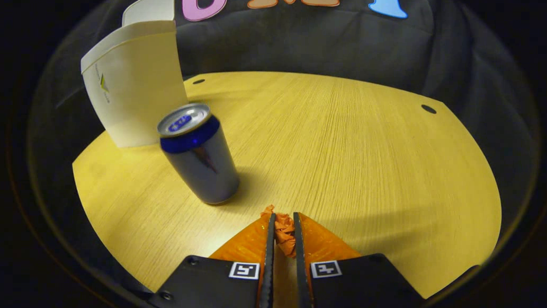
closer to camera: the worktop at (368, 153) or the crumpled paper at (284, 232)? Answer in a sentence. -> In the comparison between the worktop at (368, 153) and the crumpled paper at (284, 232), the closer to the camera is the crumpled paper.
Is the upright can at (200, 161) more in the foreground than the point at (393, 197)? Write 1 for yes and 0 for no. -> 1
What's the spatial distance between the worktop at (368, 153) and the crumpled paper at (284, 232) (m)? Answer in a sentence. -> The real-world distance between the worktop at (368, 153) and the crumpled paper at (284, 232) is approximately 0.190 meters.
Order the point at (146, 181) and the point at (158, 256) by distance to the camera: which is closest? Answer in a sentence. -> In the comparison between the point at (146, 181) and the point at (158, 256), the closer to the camera is the point at (158, 256).
